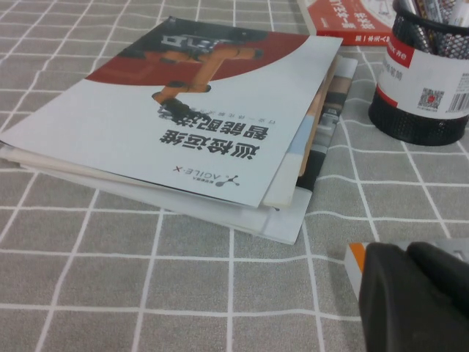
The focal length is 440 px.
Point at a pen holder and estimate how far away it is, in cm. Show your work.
Location: (419, 106)
Edges: (412, 143), (439, 23)
Apparent span = sqrt((439 - 412)**2 + (143 - 23)**2) = 123 px
Actual span ~ 10.1 cm
Distance from the camera = focal length * actual span / apparent span = 440 * 10.1 / 123 = 36.1 cm
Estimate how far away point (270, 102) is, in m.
0.39
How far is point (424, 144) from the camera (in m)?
0.38
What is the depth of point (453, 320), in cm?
7.3
